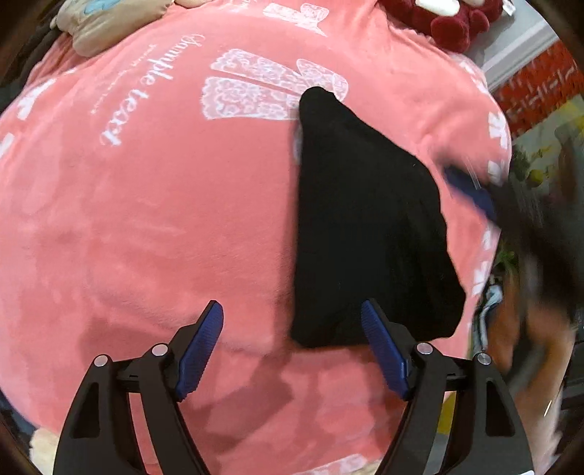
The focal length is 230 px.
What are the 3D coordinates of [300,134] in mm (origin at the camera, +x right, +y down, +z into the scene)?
(8, -117, 220)

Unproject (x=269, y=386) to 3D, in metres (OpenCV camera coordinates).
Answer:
(-0.018, 0.108, 0.147)

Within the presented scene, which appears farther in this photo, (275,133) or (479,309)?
(479,309)

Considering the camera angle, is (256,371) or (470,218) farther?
(470,218)

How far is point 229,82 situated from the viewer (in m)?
0.206

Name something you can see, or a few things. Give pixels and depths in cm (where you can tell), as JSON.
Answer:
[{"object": "beige plush", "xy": [106, 29]}, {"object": "red plush", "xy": [445, 22]}, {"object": "black folded garment", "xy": [365, 227]}, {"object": "pink blanket", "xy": [164, 219], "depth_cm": 14.6}]

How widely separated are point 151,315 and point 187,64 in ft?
0.957

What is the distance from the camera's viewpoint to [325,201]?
0.190 metres

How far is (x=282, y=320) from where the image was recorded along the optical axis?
163 millimetres

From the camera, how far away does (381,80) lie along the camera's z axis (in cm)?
44.3

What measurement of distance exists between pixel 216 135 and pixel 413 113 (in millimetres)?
479

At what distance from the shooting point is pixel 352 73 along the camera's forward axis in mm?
358

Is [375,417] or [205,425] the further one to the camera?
[375,417]

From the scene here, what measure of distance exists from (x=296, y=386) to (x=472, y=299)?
54.2 centimetres

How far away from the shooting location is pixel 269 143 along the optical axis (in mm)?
200

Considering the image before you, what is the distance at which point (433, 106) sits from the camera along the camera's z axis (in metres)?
0.399

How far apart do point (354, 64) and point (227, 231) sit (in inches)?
20.59

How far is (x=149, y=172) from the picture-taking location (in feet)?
0.487
